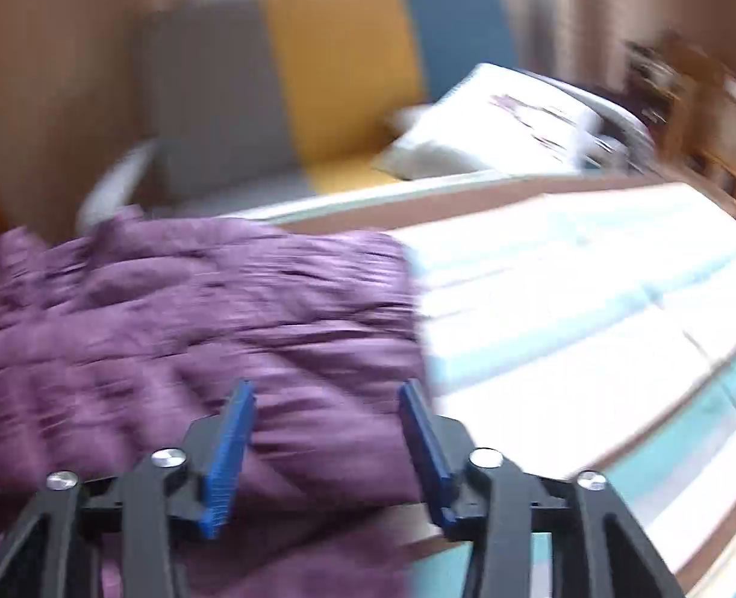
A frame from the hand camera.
Check which of pixel [148, 477] and pixel [132, 232] is farther from the camera. pixel [132, 232]
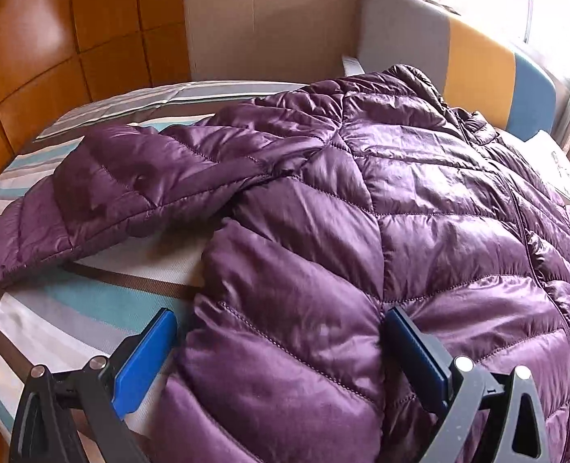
Check which of pixel [143, 162] and pixel [297, 36] is farther from the camera. pixel [297, 36]
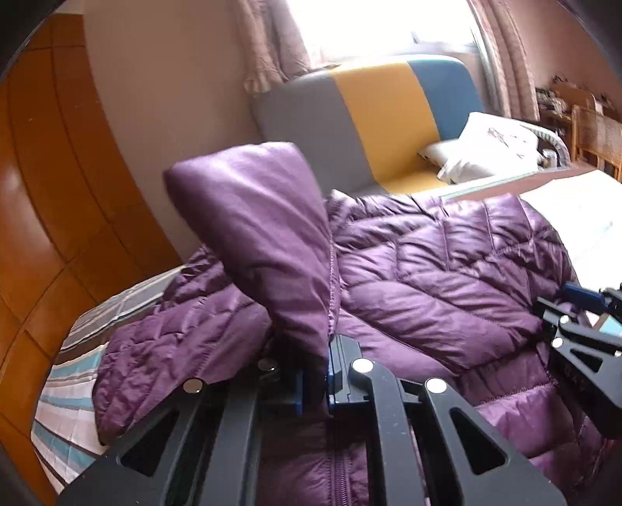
Check which of pixel [469, 272] and pixel [268, 264] is farther from the camera. pixel [469, 272]
